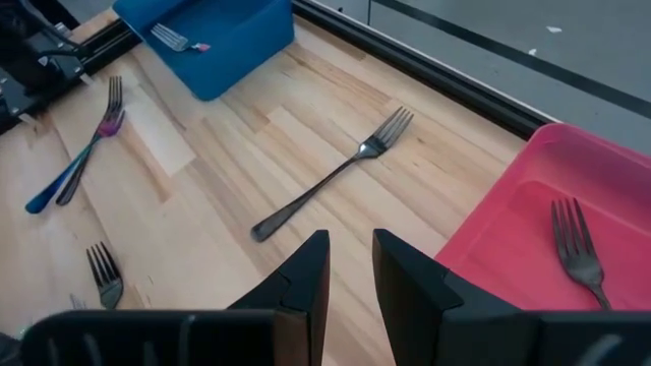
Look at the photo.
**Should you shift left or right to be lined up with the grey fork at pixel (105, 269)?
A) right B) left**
B

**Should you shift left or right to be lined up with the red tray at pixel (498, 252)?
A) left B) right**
B

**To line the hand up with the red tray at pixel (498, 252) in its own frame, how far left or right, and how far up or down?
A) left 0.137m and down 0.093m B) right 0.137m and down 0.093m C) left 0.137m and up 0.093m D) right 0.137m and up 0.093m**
B

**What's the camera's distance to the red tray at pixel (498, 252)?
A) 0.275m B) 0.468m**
A

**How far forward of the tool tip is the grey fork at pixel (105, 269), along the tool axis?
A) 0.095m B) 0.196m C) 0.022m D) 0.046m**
B

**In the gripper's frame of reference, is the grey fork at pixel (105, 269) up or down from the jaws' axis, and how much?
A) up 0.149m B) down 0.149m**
B

